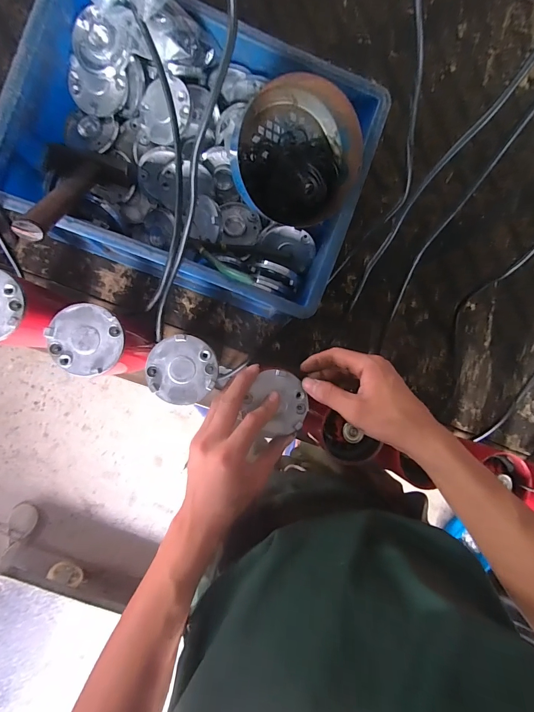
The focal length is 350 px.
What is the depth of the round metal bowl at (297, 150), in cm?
40.2
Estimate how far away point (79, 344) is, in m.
0.354
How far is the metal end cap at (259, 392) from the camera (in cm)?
37.9
